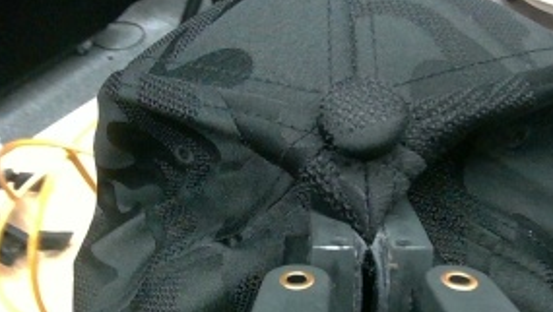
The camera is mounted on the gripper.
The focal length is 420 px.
I'm checking: pixel <57, 243> further than 70 centimetres from the camera? -> no
Which of these is closer to the viewer: pixel <20, 307> or pixel <45, 6>? -> pixel <20, 307>
Could you estimate how far pixel <66, 6> is from the camera? Roughly is fine. Spell it out. -> one hundred fifty-eight centimetres
is pixel <30, 101> further away than 100 centimetres from cam -> yes
